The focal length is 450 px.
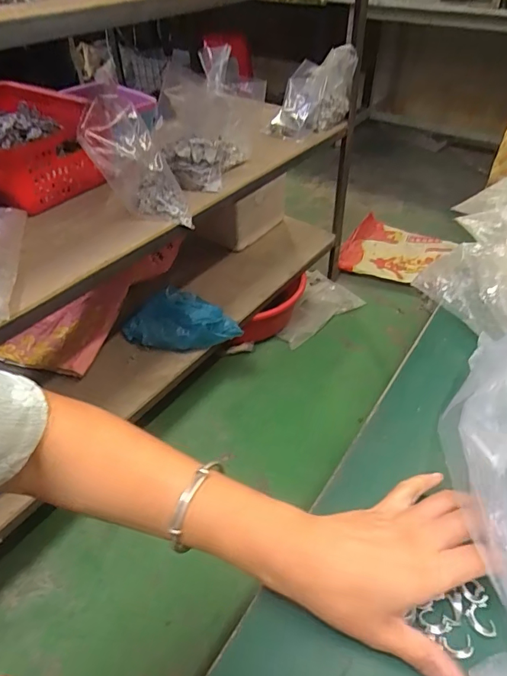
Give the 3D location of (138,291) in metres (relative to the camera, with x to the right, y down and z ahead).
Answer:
(-0.343, -0.138, 1.334)

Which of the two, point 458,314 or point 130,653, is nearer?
point 458,314

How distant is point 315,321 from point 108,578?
37.19 inches

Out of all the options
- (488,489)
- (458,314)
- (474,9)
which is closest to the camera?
(488,489)

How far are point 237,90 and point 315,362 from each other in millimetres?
761

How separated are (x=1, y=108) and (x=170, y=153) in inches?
19.83

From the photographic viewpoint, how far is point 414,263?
1.66 m

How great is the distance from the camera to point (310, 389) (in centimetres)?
129.2

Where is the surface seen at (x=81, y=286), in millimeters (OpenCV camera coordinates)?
(-289, -86, 753)

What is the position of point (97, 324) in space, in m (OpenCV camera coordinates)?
(-0.393, -0.034, 1.131)

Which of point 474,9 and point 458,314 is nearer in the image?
point 458,314

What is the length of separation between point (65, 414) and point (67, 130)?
1004mm

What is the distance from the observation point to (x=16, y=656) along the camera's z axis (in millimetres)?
854

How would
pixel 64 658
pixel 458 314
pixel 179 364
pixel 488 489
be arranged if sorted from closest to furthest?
pixel 488 489, pixel 458 314, pixel 64 658, pixel 179 364

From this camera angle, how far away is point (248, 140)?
1.19m

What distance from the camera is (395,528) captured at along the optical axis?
0.28 metres

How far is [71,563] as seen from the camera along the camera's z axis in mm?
974

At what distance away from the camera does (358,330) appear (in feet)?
4.76

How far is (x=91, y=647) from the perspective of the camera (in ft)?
2.87

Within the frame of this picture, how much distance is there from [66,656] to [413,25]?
6.770 ft

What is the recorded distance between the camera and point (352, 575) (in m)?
0.26

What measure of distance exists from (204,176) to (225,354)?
0.57 m

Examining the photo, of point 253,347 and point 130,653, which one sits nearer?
point 130,653
